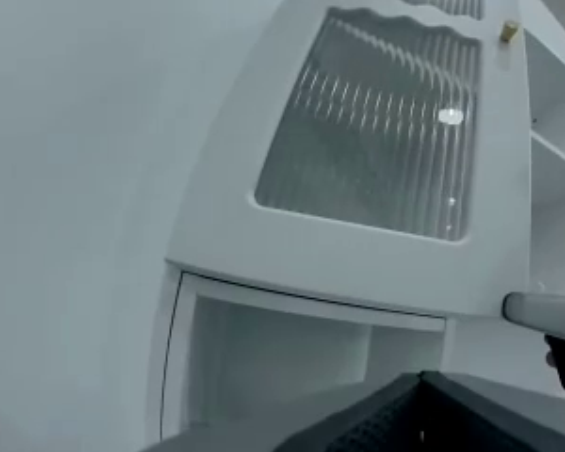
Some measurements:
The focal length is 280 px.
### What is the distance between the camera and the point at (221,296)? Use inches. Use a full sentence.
The point at (221,296) has a depth from the camera of 10.2in.

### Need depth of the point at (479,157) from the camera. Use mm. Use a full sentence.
Measured from the camera, the point at (479,157) is 207mm away.

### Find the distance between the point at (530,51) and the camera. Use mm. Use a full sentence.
The point at (530,51) appears at a camera distance of 423mm.

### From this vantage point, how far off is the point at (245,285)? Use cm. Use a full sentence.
The range from the camera to the point at (245,285) is 25.5cm.

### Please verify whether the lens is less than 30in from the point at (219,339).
Yes.

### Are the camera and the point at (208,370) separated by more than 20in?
No.

